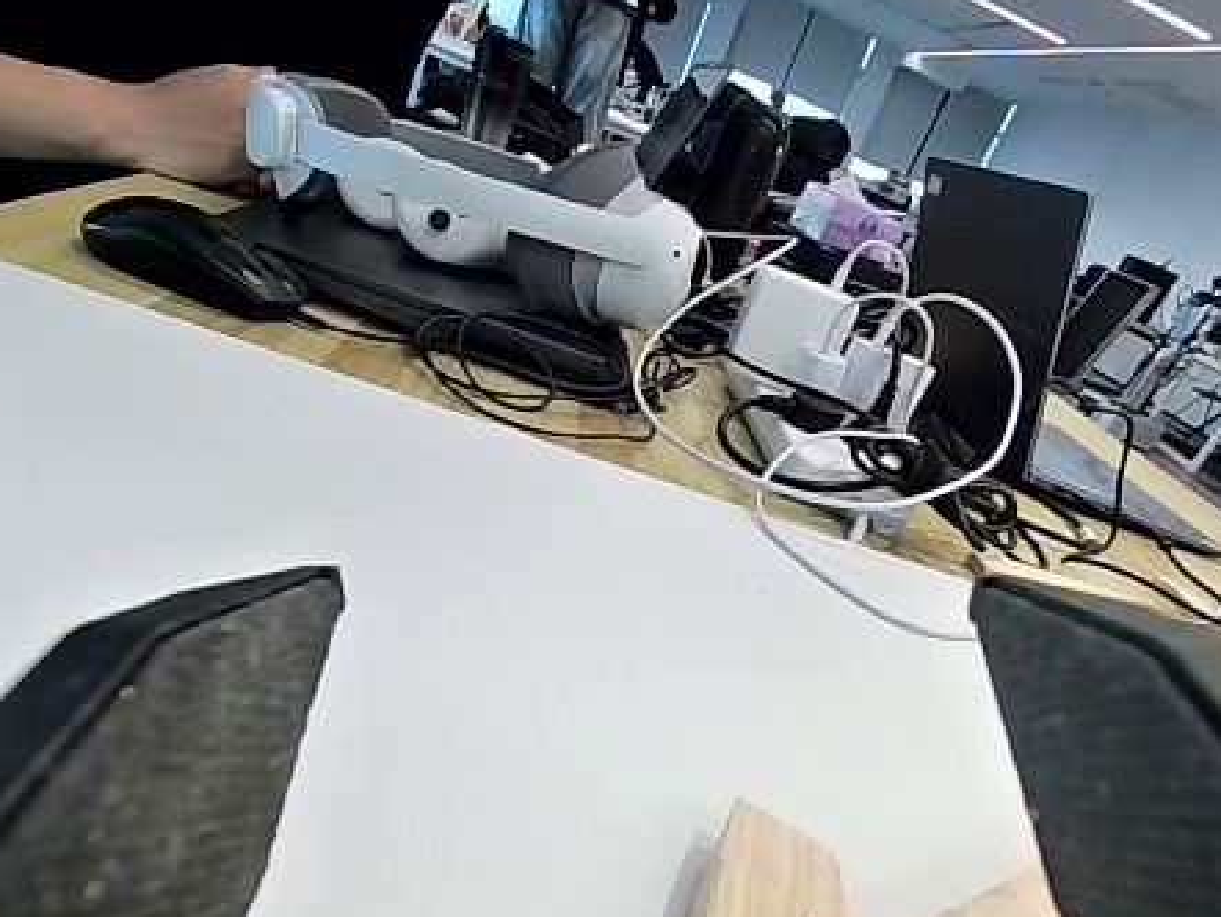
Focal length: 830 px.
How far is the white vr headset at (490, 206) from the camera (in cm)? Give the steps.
Real span ≈ 27.7 cm
Edge pixels: (247, 152), (697, 253)
Apparent span = √((697 - 247)² + (253 - 152)²) = 461 px
Distance = focal length · real span / apparent span = 830 · 27.7 / 461 = 49.9 cm
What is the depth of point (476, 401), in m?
0.463
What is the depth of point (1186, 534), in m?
0.825
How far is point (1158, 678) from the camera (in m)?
0.063
